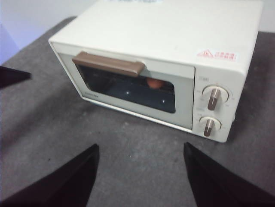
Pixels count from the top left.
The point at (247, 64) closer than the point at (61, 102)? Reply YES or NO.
YES

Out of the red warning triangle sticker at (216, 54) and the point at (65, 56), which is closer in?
red warning triangle sticker at (216, 54)

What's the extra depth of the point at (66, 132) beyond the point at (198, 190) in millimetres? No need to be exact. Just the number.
384

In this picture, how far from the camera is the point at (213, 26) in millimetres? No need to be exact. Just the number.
320

